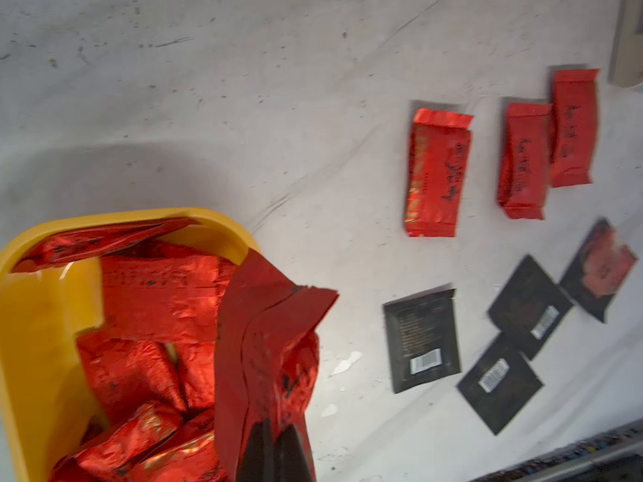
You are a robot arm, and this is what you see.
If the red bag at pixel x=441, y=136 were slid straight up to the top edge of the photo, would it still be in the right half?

yes

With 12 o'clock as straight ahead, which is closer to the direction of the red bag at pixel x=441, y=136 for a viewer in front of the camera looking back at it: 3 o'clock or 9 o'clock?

9 o'clock

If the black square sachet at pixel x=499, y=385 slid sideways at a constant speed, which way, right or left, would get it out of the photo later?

left

